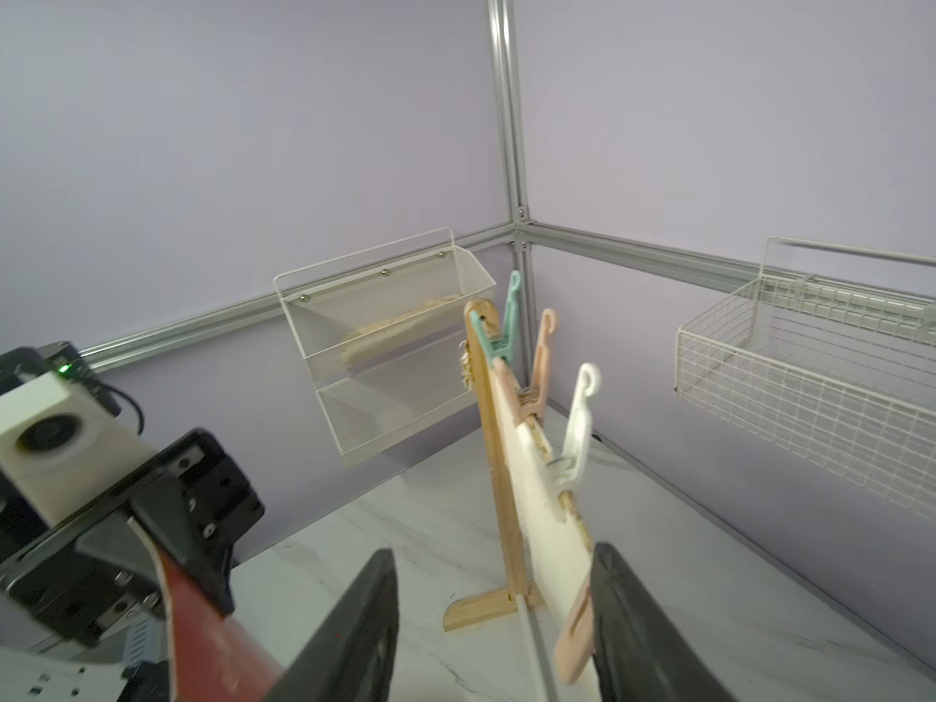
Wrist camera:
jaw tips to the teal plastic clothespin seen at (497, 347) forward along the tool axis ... 20.4 centimeters
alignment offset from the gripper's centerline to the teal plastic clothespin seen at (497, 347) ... right by 0.4 centimeters / down by 4.8 centimeters
